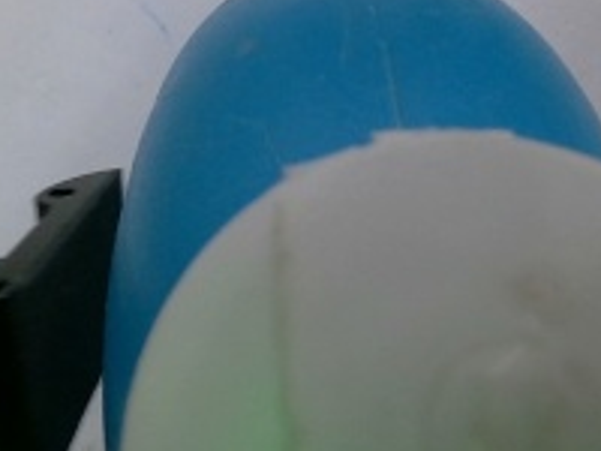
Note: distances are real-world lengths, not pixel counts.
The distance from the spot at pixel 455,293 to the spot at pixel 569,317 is 1.2 cm.
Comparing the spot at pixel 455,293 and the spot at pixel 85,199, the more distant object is the spot at pixel 85,199.
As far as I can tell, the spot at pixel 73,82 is 22.6 cm from the camera.
